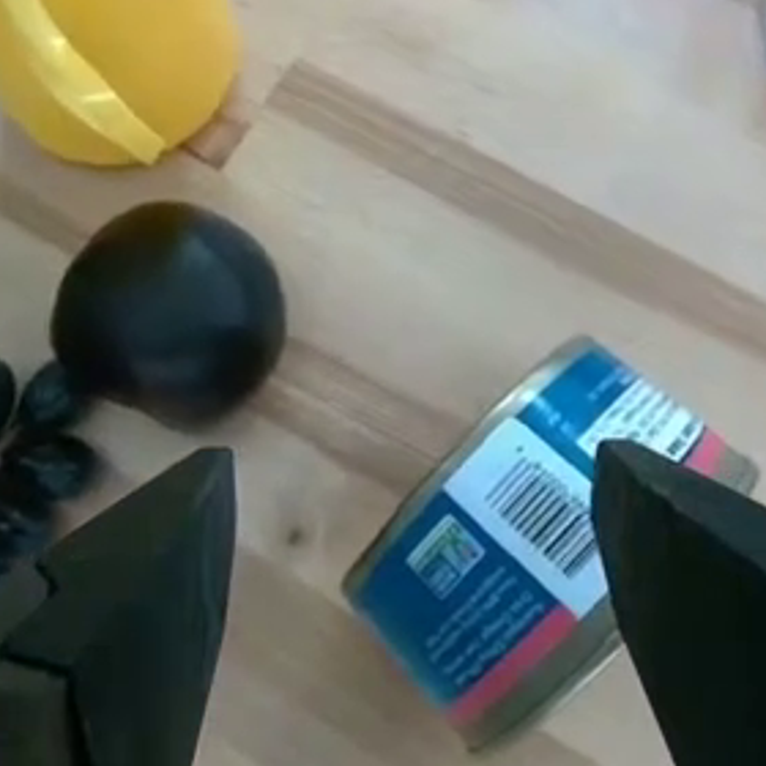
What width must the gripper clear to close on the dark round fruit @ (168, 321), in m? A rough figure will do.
The true width of the dark round fruit @ (168, 321) is 0.05 meters.
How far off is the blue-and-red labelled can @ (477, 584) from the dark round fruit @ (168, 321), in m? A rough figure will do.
Measured in 3D, the distance from the dark round fruit @ (168, 321) to the blue-and-red labelled can @ (477, 584) is 0.09 meters.
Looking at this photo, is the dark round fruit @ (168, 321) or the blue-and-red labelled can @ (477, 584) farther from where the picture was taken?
Seen from the camera, of the dark round fruit @ (168, 321) and the blue-and-red labelled can @ (477, 584) the further one is the dark round fruit.
